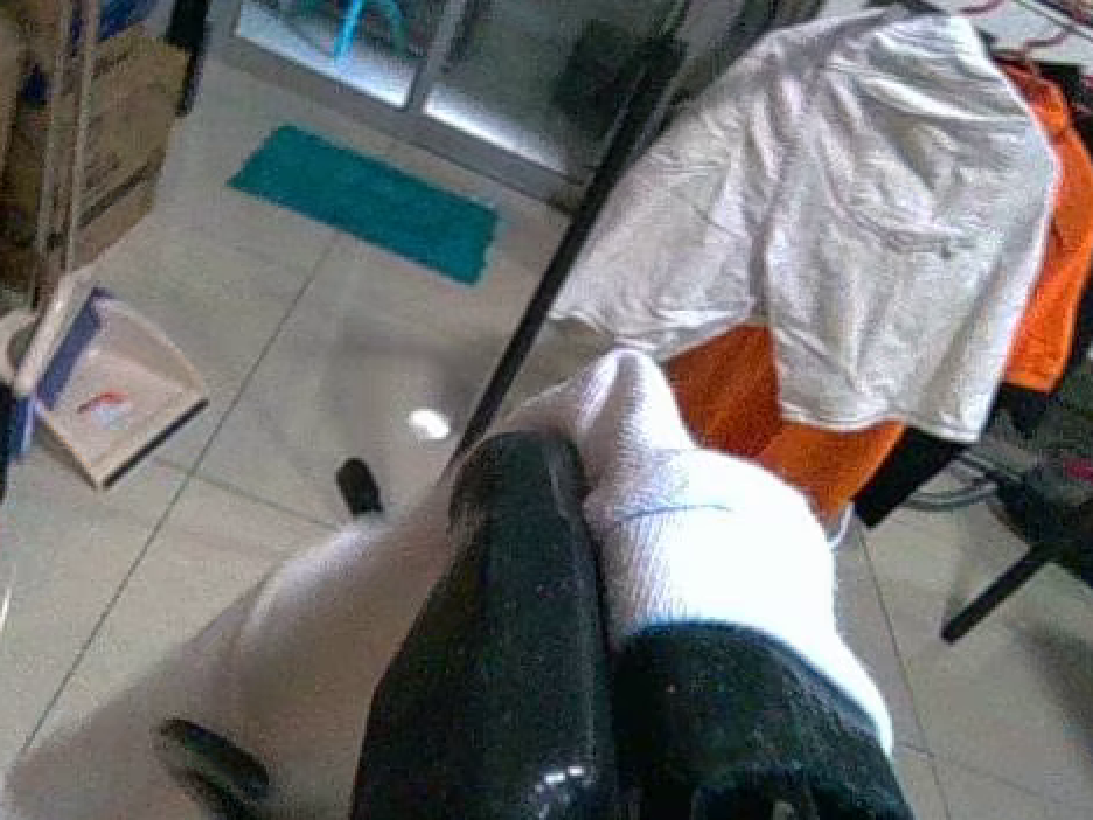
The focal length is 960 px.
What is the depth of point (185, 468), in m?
1.223
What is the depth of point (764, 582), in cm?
7.0
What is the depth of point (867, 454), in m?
1.210
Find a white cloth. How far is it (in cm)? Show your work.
Pixel: (846, 197)
Edge pixels: (670, 128), (1031, 287)
Size in pixels = √((1031 − 670)² + (287 − 128)²) = 394 px
Actual size ≈ 41.6 cm
Distance from the camera = focal length × actual size / size in pixels = 960 × 41.6 / 394 = 101.4 cm
